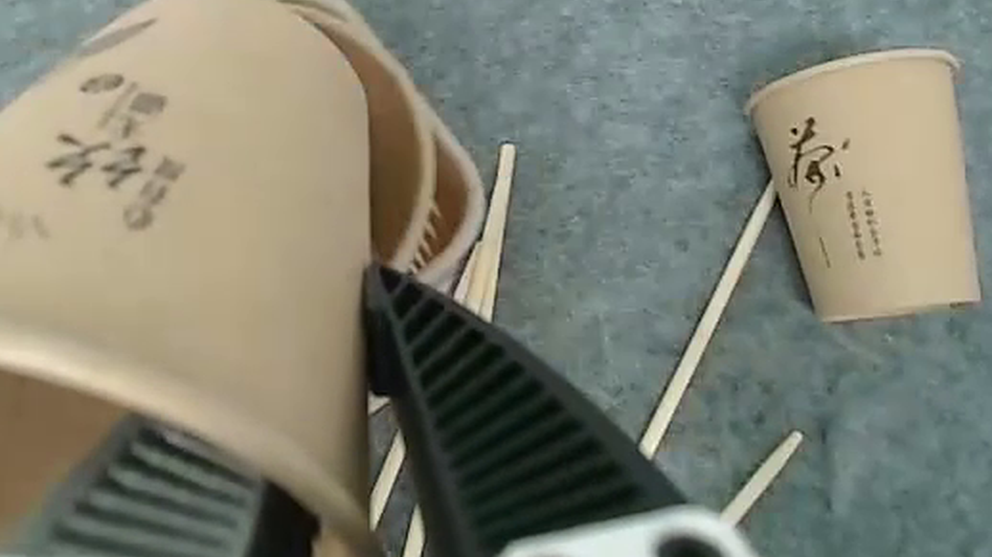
What does the tan paper cup @ (858,133) measure lengthwise? No need to be exact.
Answer:
9 cm.
Depth estimate for the tan paper cup @ (858,133), please. No need to be exact.
Answer:
31 cm.
